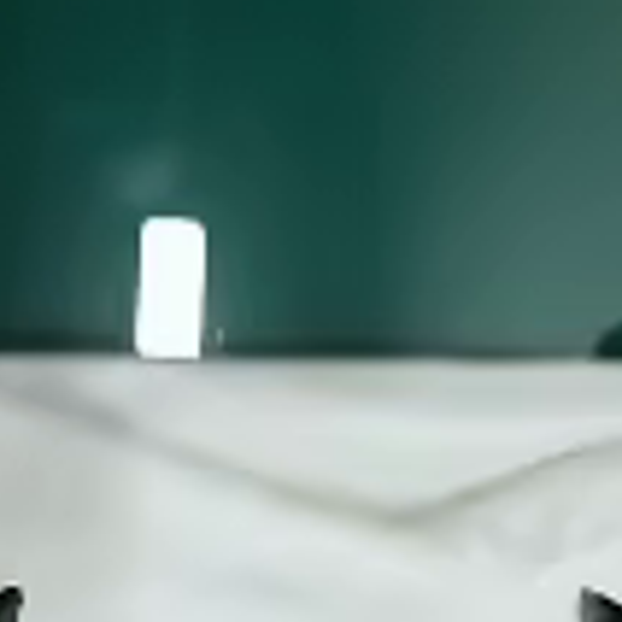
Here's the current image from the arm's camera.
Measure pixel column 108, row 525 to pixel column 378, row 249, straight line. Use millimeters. 107 millimeters
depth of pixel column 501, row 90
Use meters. 0.406 meters
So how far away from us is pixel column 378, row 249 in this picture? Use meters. 0.372 meters
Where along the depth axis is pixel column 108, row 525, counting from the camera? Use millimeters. 314 millimeters
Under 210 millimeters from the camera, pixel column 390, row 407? No
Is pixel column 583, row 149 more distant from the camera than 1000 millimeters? No
